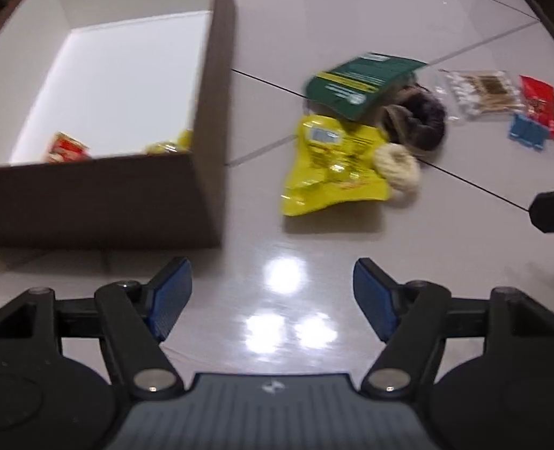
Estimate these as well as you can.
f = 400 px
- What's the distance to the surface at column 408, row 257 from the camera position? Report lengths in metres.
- Estimated at 0.300 m.
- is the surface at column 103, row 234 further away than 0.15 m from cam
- Yes
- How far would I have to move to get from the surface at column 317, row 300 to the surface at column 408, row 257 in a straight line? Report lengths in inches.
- They're about 3.1 in apart.
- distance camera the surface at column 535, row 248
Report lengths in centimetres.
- 29.7 cm or so.
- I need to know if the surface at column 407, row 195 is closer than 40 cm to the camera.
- Yes
